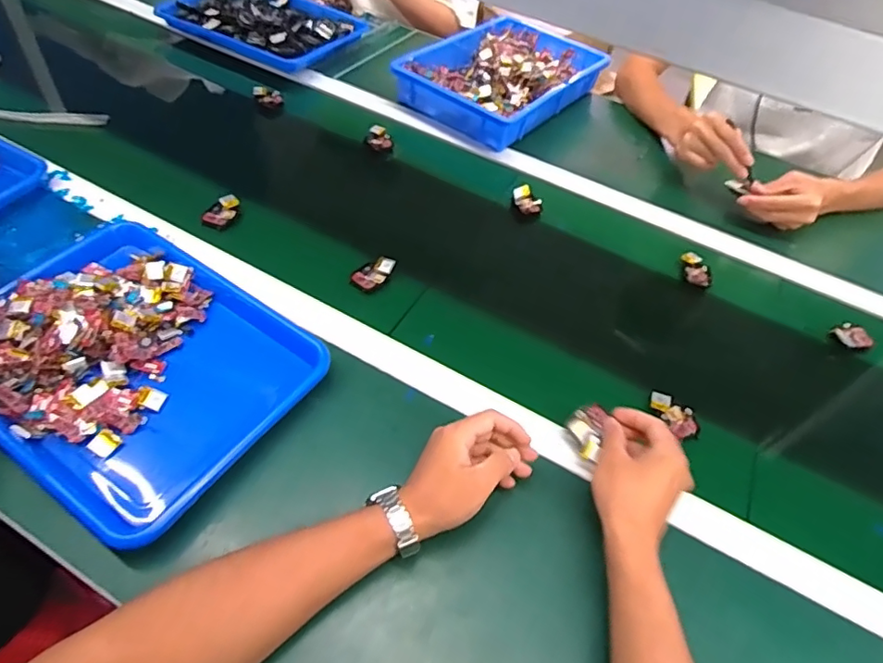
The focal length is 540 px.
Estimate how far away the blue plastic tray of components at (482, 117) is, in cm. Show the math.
Opposite edges: (423, 115), (593, 48)
Actual span ≈ 33.3 cm
Span in the image = √((593 − 423)² + (115 − 48)²) = 183 px
Distance from the camera = focal length × actual span ÷ span in the image = 540 × 33.3 ÷ 183 = 98.3 cm
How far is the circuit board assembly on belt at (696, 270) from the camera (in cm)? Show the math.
Opposite edges: (695, 253), (695, 287)
Actual span ≈ 4.7 cm
Span in the image = 287 − 253 = 34 px
Distance from the camera = focal length × actual span ÷ span in the image = 540 × 4.7 ÷ 34 = 74.6 cm
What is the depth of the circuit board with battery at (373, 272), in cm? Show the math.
Opposite edges: (354, 286), (395, 260)
Actual span ≈ 6.1 cm
Span in the image = √((395 − 354)² + (286 − 260)²) = 49 px
Distance from the camera = focal length × actual span ÷ span in the image = 540 × 6.1 ÷ 49 = 67.2 cm
